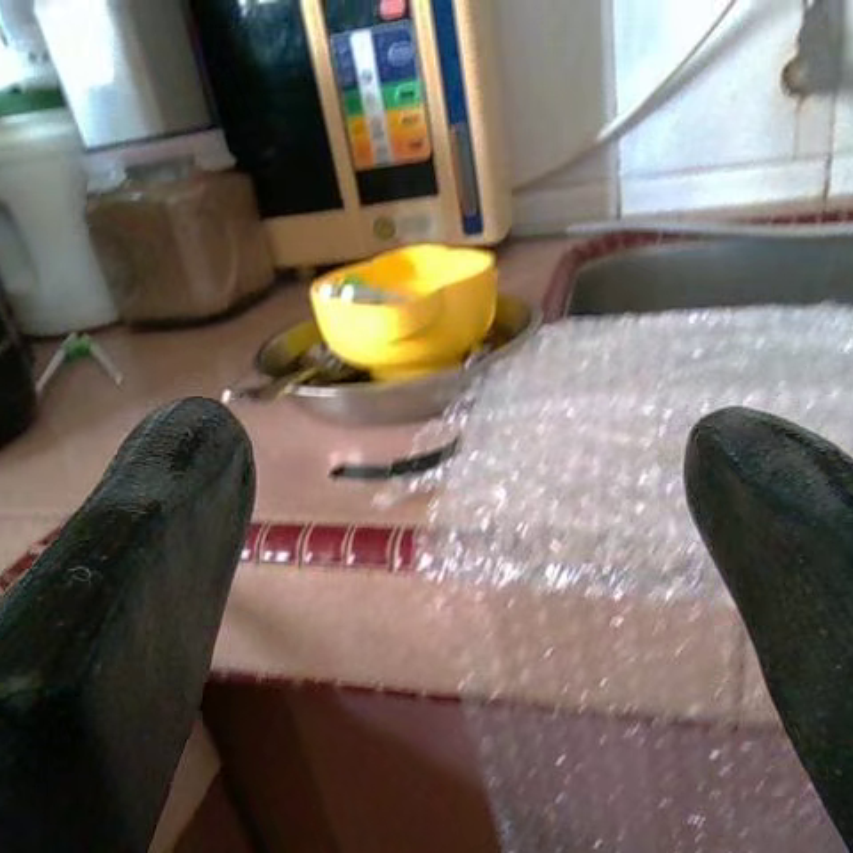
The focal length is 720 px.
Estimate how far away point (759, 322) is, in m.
0.356
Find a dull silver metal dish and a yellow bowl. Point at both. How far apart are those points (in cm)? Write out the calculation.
Dull silver metal dish: at (365, 400), depth: about 36.4 cm
Yellow bowl: at (416, 336), depth: about 38.3 cm
Gap in the image plane: about 4.3 cm
Depth gap = 38.3 - 36.4 = 1.9 cm
Straight-line distance = sqrt(gap in the image plane^2 + depth gap^2) = sqrt(4.3^2 + 1.9^2) = 4.7 cm
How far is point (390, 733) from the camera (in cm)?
35.3
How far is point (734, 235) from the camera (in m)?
0.640
